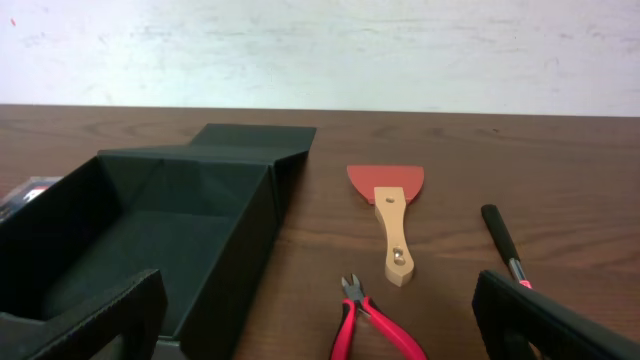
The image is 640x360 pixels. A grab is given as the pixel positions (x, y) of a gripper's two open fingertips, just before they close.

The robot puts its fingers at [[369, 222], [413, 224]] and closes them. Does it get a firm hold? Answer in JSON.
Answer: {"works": true}

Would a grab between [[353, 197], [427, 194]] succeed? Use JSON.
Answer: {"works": true}

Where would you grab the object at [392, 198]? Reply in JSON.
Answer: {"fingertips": [[366, 215], [415, 217]]}

